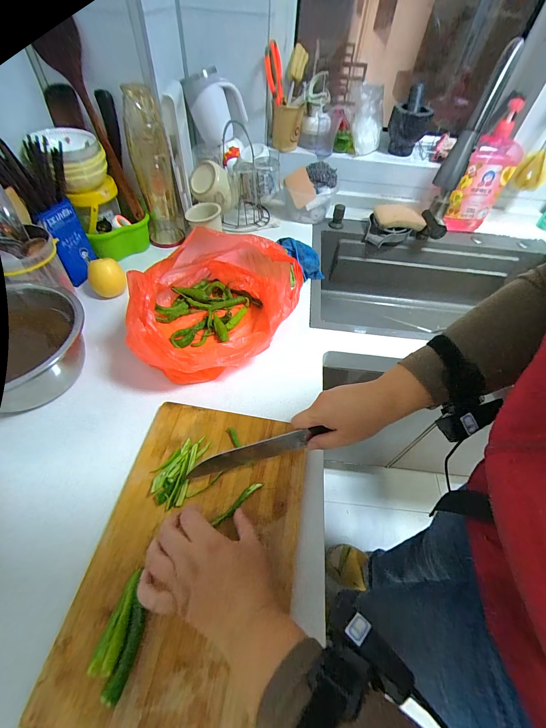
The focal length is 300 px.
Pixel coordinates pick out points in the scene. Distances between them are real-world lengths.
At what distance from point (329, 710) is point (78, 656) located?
0.803ft

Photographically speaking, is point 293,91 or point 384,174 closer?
point 293,91

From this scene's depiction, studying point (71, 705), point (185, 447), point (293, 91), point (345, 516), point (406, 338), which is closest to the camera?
point (71, 705)

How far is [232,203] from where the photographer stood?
2.402 ft

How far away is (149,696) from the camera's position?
27.2cm

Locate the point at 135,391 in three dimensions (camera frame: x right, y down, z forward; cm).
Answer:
(-22.4, 4.5, 48.3)

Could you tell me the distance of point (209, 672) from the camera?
285 millimetres

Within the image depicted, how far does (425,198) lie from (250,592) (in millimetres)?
1043

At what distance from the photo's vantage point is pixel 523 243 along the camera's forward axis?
83.3 cm

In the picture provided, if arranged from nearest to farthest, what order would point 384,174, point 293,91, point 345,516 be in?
1. point 293,91
2. point 384,174
3. point 345,516

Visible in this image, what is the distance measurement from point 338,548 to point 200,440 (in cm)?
84.6

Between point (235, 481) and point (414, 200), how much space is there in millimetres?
950

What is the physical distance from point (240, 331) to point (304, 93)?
0.624 m

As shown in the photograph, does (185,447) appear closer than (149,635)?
No

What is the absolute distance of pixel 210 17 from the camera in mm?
577

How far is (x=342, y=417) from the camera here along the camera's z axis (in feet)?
1.172

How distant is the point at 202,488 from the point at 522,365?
39.5cm

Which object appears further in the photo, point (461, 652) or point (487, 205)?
point (487, 205)

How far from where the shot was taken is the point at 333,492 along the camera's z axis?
45.77 inches

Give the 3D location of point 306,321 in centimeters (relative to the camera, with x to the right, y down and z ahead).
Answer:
(6.9, -8.7, 61.3)

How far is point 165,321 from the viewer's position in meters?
0.569

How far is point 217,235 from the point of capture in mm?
522

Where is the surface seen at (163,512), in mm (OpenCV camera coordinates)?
(-135, 183, 367)
